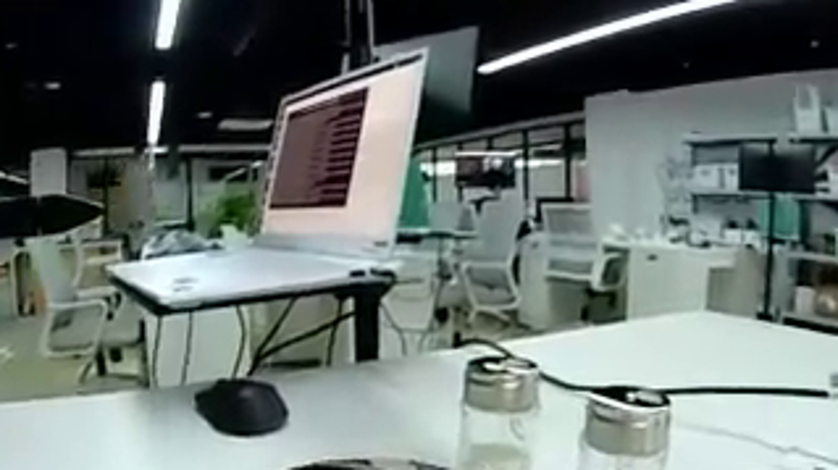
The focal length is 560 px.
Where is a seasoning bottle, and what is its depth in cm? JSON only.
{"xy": [500, 384], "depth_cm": 30.5}
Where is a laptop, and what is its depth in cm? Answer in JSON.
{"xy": [342, 135], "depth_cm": 68.7}
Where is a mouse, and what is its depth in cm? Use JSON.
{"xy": [245, 410], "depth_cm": 44.9}
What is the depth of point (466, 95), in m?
1.83
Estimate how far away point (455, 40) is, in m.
1.82
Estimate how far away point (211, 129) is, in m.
5.29
